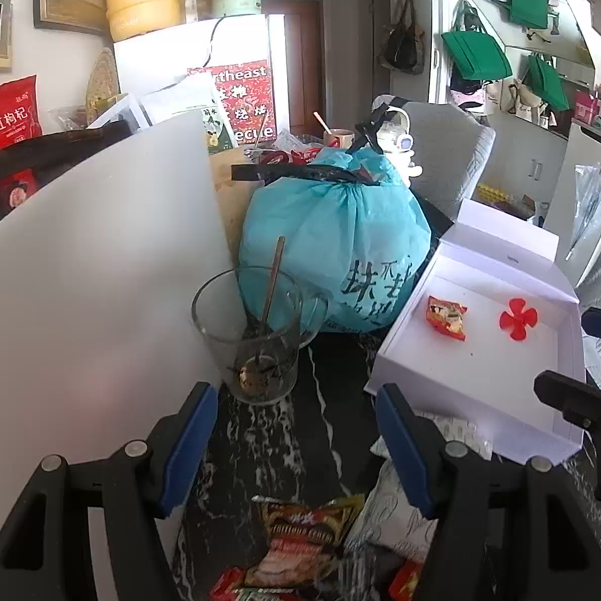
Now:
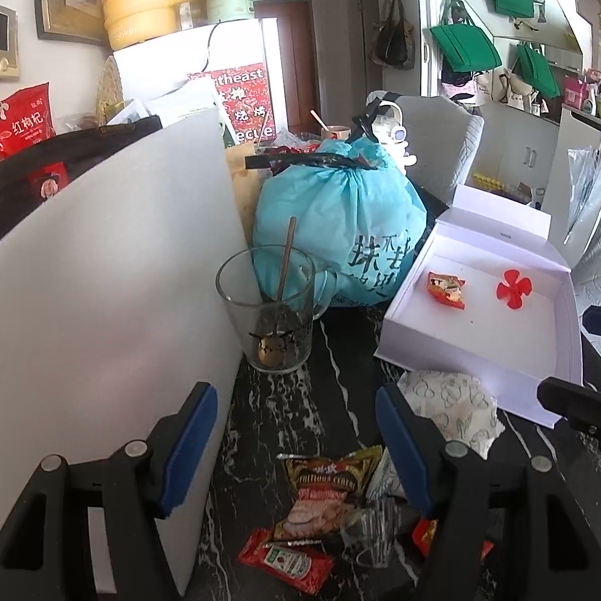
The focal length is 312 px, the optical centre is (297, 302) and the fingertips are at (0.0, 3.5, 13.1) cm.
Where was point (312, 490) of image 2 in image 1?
[285, 542]
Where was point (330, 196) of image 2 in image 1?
[326, 214]
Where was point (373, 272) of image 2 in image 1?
[369, 300]
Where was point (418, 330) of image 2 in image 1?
[414, 370]
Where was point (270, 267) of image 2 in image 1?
[256, 288]
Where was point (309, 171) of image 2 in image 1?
[303, 184]
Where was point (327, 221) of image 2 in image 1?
[320, 242]
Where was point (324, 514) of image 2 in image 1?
[297, 567]
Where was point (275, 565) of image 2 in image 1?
out of view
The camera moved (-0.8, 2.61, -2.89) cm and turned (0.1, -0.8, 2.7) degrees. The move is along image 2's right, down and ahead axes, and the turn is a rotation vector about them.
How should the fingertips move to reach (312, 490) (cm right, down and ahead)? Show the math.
Same point in image 1: (285, 542)
Lens distortion: too large to triangulate
Estimated depth ≈ 18.6 cm
Right of the camera ≈ 1.0 cm
Down from the camera ≈ 12.9 cm
Offset = (right, down, depth) − fingertips = (1.0, 12.9, 18.6) − (0.0, 3.5, 13.1) = (1.0, 9.4, 5.5) cm
Between the fingers? no
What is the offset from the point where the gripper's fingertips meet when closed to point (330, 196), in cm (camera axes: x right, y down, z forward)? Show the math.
Same point in image 1: (326, 214)
Lens distortion: too large to triangulate
Estimated depth ≈ 28.7 cm
Right of the camera ≈ 3.2 cm
Down from the camera ≈ -10.2 cm
Offset = (right, down, depth) − fingertips = (3.2, -10.2, 28.7) − (0.0, 3.5, 13.1) = (3.2, -13.7, 15.6) cm
Between the fingers? no
